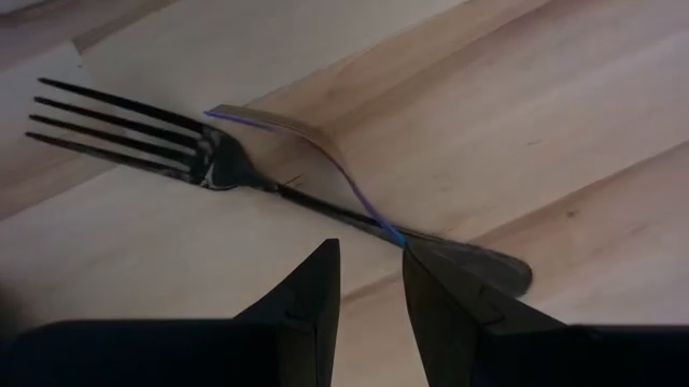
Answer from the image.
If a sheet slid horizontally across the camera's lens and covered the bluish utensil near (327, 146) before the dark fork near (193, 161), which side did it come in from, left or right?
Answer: Right.
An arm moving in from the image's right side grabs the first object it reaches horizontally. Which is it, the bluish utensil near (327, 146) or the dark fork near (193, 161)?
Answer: The bluish utensil.
